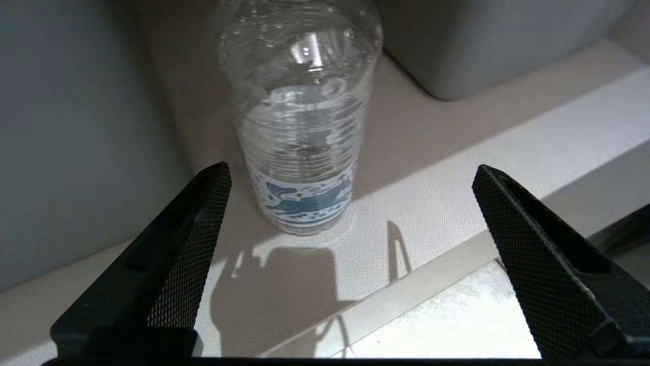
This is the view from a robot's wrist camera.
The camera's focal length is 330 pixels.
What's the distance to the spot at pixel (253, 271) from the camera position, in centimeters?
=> 25.0
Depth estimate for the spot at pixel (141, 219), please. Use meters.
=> 0.256
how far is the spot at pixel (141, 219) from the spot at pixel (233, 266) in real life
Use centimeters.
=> 8.0
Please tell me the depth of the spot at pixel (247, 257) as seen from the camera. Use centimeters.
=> 25.7
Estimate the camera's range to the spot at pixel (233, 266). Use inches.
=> 10.0
